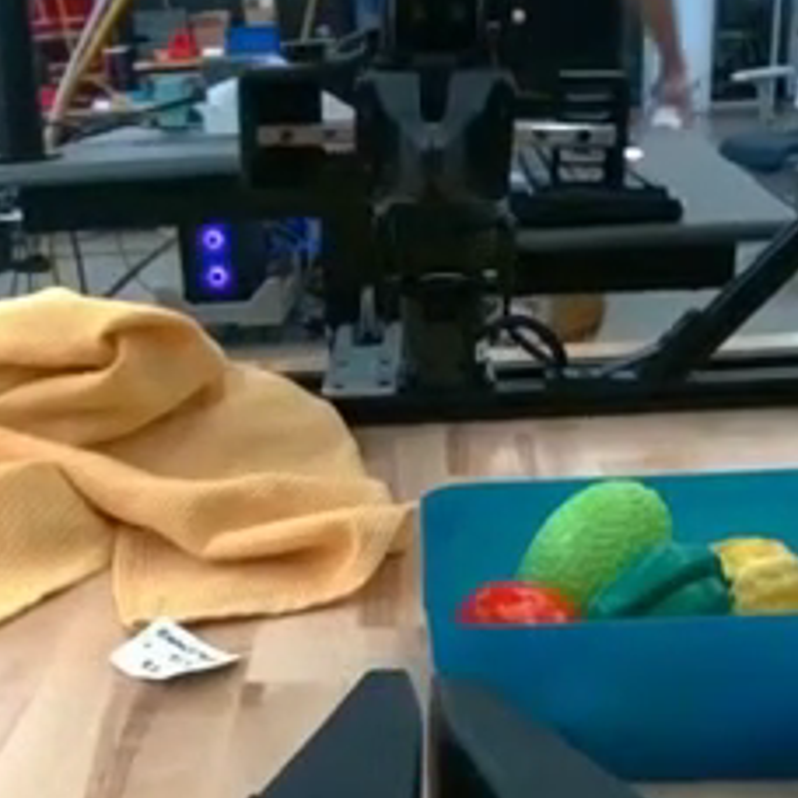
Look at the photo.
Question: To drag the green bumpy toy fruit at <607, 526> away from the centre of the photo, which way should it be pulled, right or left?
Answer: Right.

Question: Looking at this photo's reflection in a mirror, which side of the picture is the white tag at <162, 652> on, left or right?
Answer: Right.

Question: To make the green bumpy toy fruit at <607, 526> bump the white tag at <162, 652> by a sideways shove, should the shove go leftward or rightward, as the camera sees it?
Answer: Leftward.

